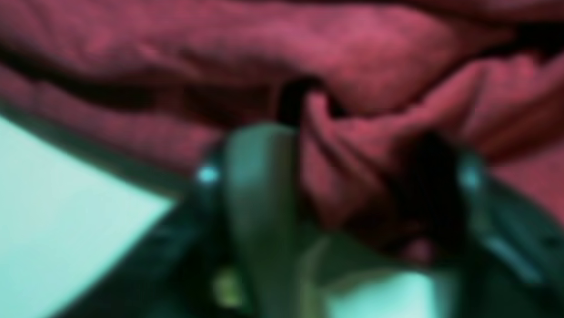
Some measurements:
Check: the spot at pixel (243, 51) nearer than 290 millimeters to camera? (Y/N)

Y

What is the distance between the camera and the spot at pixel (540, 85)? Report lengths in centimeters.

The depth is 10.7 centimeters.

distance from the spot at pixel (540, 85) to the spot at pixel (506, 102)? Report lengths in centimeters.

~0.9 centimeters

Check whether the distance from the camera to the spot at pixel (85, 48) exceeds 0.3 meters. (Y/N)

N

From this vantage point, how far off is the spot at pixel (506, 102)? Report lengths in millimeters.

Around 108 millimeters.

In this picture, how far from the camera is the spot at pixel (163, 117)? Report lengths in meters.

It's about 0.135 meters away.

